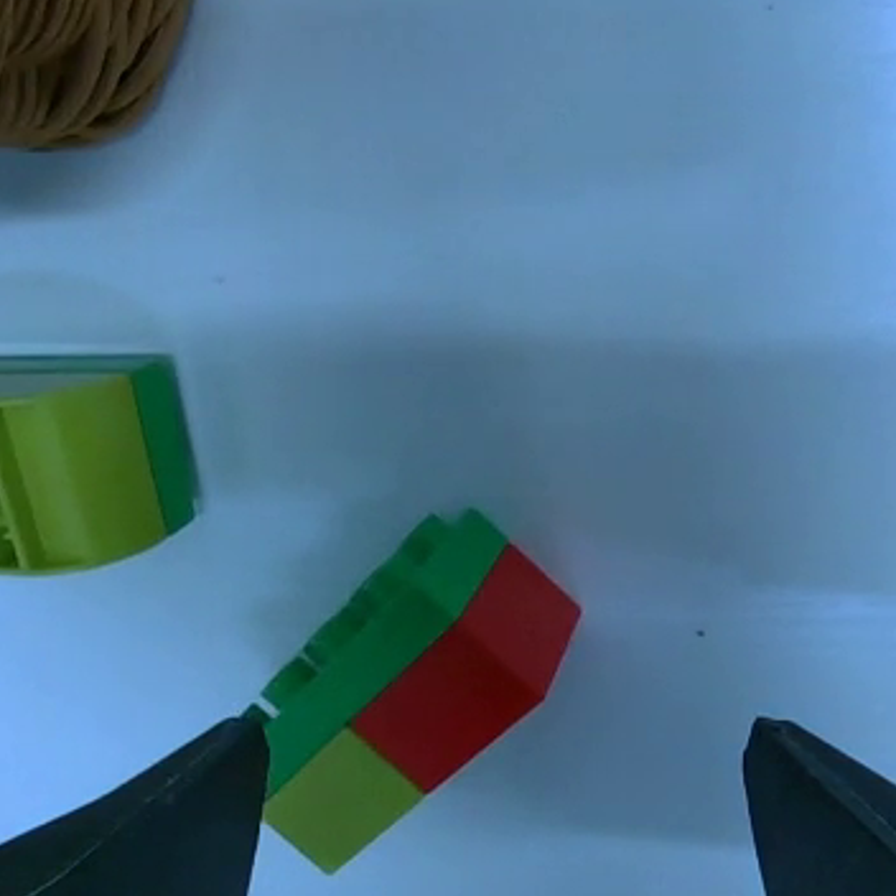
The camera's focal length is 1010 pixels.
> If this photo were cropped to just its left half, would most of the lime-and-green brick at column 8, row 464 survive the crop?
yes
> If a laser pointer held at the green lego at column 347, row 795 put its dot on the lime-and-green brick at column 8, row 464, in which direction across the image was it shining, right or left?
left
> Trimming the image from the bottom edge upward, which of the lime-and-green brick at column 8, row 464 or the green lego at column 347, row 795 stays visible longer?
the lime-and-green brick
